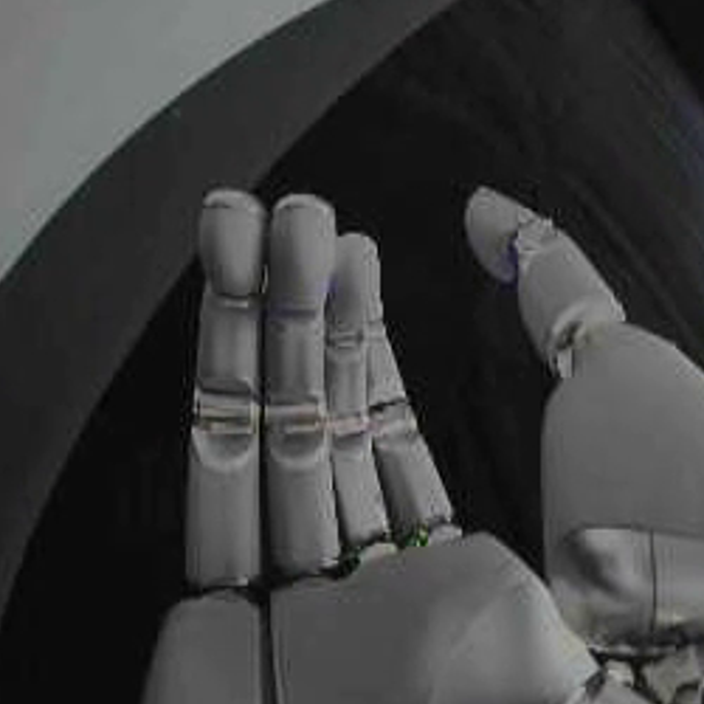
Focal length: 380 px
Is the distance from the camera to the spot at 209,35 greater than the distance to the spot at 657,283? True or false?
false
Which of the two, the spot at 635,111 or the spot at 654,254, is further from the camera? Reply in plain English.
Of the spot at 635,111 and the spot at 654,254, the one with the larger depth is the spot at 635,111.
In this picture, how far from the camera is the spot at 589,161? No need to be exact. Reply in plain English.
The range from the camera to the spot at 589,161 is 101 cm.
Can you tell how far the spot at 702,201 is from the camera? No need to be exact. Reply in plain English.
The camera's distance to the spot at 702,201 comes out to 115 cm.
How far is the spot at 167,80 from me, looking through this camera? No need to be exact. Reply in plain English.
The spot at 167,80 is at a depth of 14 cm.
